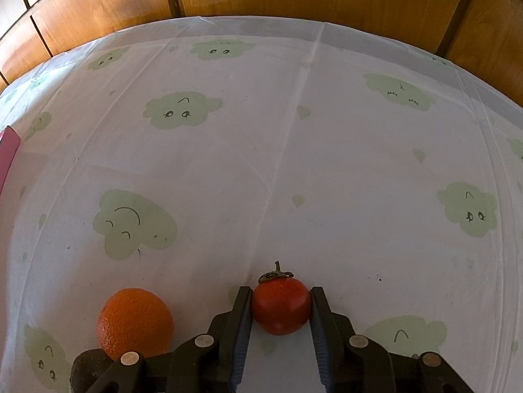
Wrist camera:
Prompt: If I tell you to grab whichever is farther right in the image, which do you take, the tomato at (280, 298) or the orange at (134, 320)? Answer in JSON.
Response: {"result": "the tomato"}

Prompt: Copying the photo's arrangement of the tomato at (280, 298) and the orange at (134, 320) onto a shelf, which side would the orange at (134, 320) occupy, left or right? Answer in JSON.
Response: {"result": "left"}

